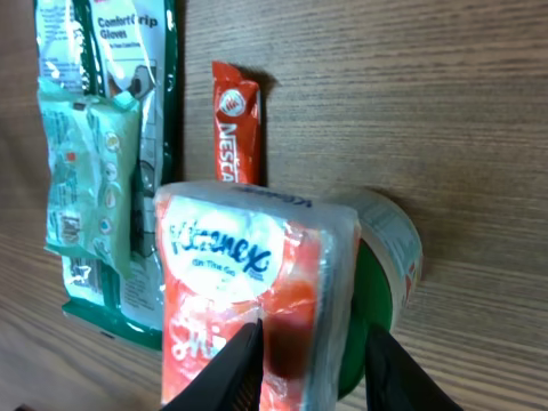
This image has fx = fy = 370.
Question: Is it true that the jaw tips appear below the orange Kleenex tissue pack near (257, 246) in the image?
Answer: Yes.

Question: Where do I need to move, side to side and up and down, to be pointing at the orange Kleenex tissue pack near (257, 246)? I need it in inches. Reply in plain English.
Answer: For a straight-on approach to the orange Kleenex tissue pack, shift the end effector 0.5 inches left and 1.0 inches up.

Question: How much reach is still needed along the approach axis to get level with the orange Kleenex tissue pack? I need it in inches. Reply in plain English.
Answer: The forward offset of the orange Kleenex tissue pack from the gripper's fingertips along the gripper's pointing direction is 0.2 inches.

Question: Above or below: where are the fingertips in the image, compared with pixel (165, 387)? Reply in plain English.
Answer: In the image, the fingertips are above pixel (165, 387).

